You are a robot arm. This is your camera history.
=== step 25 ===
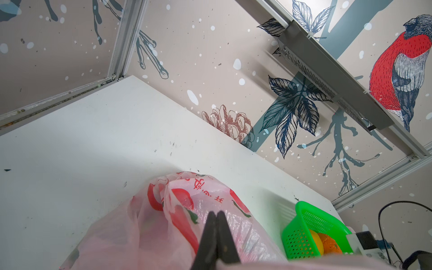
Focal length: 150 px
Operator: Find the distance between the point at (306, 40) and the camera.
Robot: Approximately 35.3 centimetres.
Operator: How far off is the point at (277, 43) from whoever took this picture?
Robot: 51.1 centimetres, roughly.
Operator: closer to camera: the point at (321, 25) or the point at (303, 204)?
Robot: The point at (303, 204), by the look of it.
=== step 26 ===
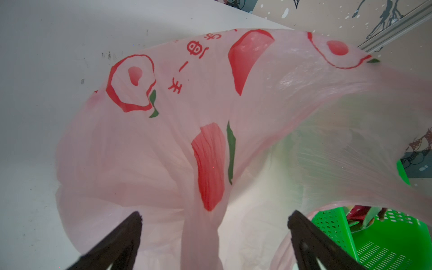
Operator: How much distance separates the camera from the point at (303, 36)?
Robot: 12.5 centimetres.
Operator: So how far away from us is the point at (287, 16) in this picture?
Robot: Approximately 50.2 centimetres.
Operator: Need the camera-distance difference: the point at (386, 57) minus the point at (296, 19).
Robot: by 9.9 centimetres
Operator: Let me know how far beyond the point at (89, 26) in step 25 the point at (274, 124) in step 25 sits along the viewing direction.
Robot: by 28.5 centimetres
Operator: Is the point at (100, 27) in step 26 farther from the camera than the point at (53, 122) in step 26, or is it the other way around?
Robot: The point at (100, 27) in step 26 is the farther one.
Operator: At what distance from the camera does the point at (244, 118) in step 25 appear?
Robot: Estimated at 64.4 centimetres.
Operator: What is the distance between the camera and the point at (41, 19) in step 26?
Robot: Approximately 24.4 centimetres.
